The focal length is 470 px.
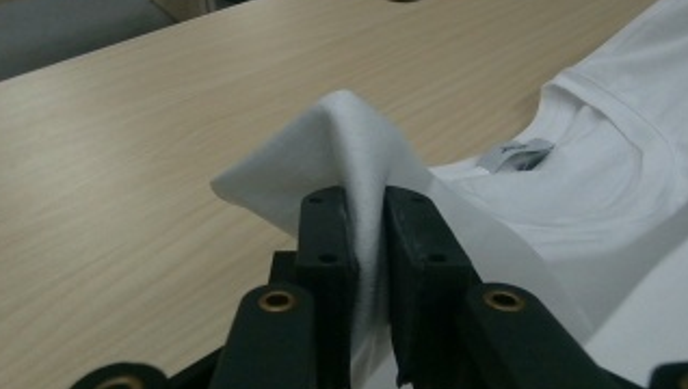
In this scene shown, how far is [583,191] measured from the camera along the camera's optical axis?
0.842 feet

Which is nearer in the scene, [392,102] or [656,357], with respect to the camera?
[656,357]

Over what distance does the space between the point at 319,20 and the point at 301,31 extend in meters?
0.026

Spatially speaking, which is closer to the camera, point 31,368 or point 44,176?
point 31,368

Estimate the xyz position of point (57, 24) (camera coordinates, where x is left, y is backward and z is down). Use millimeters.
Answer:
(1195, -1897, -708)

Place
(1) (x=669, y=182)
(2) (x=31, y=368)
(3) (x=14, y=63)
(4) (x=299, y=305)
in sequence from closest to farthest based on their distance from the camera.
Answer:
(4) (x=299, y=305)
(2) (x=31, y=368)
(1) (x=669, y=182)
(3) (x=14, y=63)

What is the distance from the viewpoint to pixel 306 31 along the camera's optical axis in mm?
428

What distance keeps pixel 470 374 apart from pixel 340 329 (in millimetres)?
21

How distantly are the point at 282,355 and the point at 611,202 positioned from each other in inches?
9.65

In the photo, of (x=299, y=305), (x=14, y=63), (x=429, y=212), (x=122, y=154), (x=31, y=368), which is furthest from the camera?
(x=14, y=63)

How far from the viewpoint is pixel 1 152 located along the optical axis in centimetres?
30.3

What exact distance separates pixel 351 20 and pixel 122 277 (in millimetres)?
316

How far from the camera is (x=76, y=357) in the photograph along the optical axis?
0.677 feet

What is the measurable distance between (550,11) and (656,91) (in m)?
0.203

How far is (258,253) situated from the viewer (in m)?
0.249

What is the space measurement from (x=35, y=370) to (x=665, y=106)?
1.200 ft

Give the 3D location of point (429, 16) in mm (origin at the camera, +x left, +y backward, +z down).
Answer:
(-81, -451, -171)

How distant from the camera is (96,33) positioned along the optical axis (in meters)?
1.855

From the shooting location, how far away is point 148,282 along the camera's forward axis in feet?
0.773

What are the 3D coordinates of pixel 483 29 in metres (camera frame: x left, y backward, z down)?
(-0.127, -0.432, -0.151)

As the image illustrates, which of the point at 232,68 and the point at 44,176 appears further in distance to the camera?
the point at 232,68

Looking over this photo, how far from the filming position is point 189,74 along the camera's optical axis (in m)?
0.374

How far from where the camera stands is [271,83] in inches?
14.36
